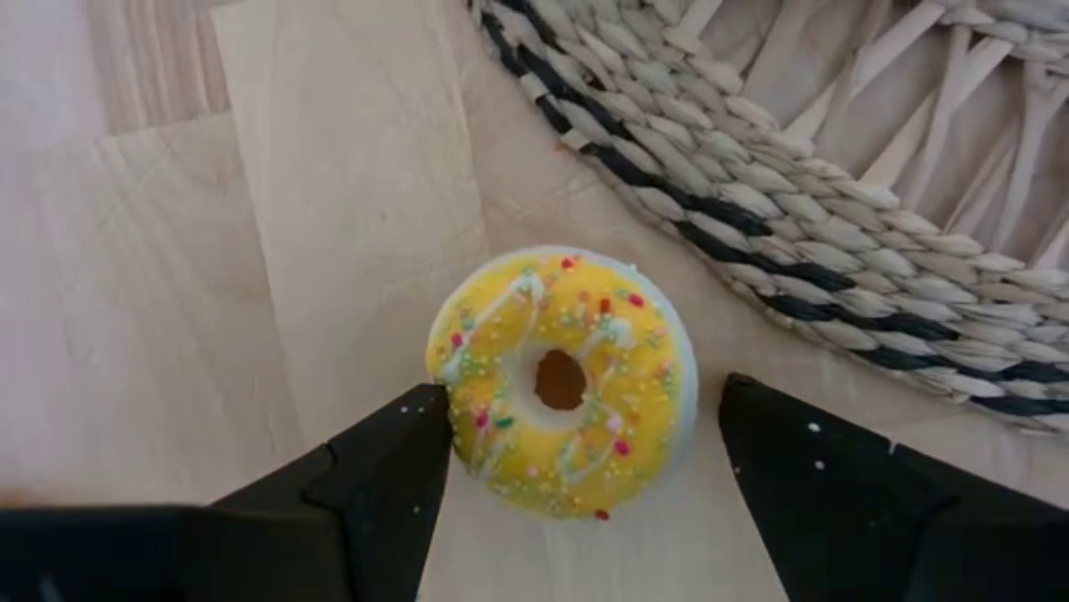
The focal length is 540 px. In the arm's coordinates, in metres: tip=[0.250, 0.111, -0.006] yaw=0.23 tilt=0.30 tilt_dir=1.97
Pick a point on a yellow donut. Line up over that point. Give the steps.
Yellow donut: pixel (560, 383)
Where the gripper would land: (590, 396)
Error right in the picture ≈ -0.006 m
Error up in the picture ≈ 0.005 m
Picture right, in the arm's axes = (cos(yaw), sin(yaw)) = (cos(0.23), sin(0.23)) = (0.974, 0.228)
Picture up, in the arm's axes = (-sin(yaw), cos(yaw)) = (-0.228, 0.974)
Move = error right * picture right + error up * picture up = -0.006 * (0.974, 0.228) + 0.005 * (-0.228, 0.974) = (-0.007, 0.004) m
New position = tip + move = (0.250, 0.111) + (-0.007, 0.004) = (0.243, 0.115) m
Distance to move = sqrt((-0.007)^2 + 0.004^2) = 0.008 m
Lined up before the move (within 0.02 m)? 0.008 < 0.02, so yes
